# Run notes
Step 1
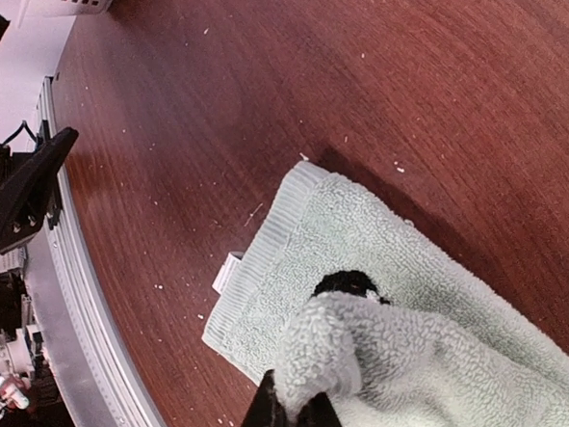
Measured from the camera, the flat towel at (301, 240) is 14 centimetres away.
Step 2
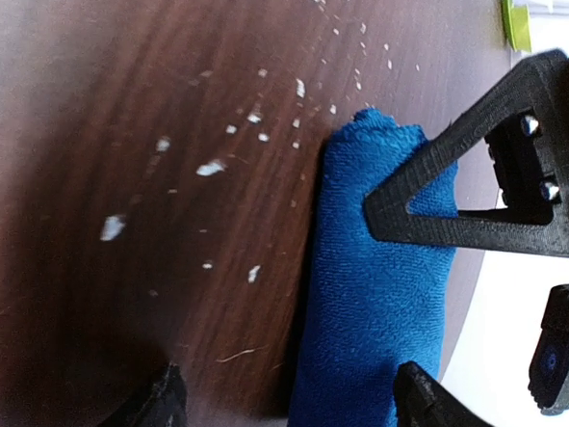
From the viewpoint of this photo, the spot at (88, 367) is 7 centimetres away.
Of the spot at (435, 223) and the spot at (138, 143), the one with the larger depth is the spot at (435, 223).
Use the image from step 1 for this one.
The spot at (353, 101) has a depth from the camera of 14 centimetres.
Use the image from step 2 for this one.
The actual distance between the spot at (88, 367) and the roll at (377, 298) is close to 9 centimetres.
